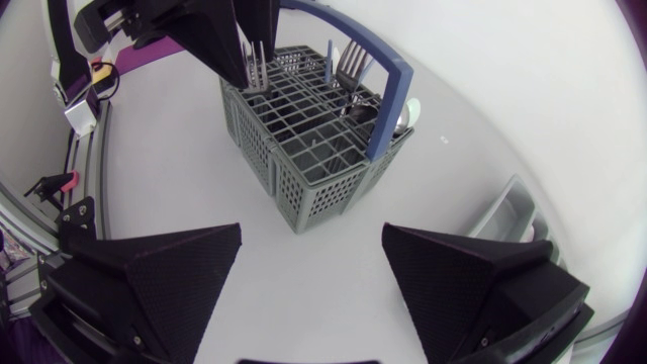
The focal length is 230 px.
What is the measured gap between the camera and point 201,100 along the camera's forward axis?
1.289 feet

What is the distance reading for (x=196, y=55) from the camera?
4.24 inches

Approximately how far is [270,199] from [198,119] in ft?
0.673

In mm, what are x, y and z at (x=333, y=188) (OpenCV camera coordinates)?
(17, 16, 203)

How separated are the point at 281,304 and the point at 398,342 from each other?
150 mm

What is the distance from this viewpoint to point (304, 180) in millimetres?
185

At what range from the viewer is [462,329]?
43 millimetres

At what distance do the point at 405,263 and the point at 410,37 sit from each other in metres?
0.818

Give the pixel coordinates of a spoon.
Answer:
(404, 116)

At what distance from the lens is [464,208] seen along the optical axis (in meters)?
0.335

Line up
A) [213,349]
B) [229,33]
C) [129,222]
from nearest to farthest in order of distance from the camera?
[229,33] → [213,349] → [129,222]

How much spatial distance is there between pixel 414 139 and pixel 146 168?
47.9cm

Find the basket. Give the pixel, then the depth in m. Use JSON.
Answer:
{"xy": [314, 143], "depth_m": 0.207}

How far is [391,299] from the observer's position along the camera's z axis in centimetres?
23.8

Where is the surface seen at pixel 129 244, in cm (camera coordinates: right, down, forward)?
(-4.8, 1.9, 4.4)

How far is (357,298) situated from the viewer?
237 millimetres

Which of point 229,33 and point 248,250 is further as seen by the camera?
point 248,250

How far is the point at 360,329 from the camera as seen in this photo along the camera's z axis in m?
0.214

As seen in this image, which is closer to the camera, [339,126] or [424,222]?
[339,126]
